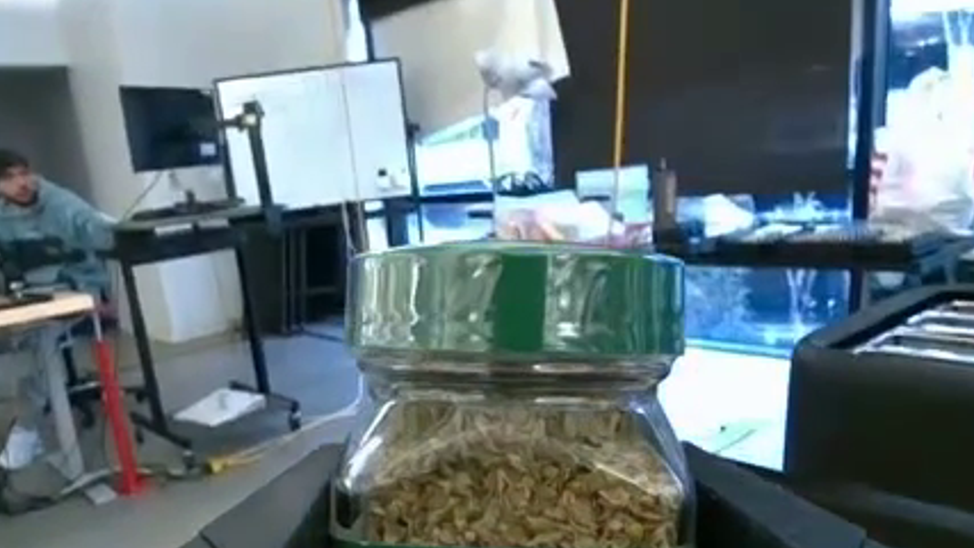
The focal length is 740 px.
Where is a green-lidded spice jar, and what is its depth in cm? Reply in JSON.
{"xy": [514, 496], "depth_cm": 8.3}
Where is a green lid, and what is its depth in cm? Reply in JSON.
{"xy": [480, 295], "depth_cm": 8.4}
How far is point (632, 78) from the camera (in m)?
2.868
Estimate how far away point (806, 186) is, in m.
2.535
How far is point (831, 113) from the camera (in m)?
2.462
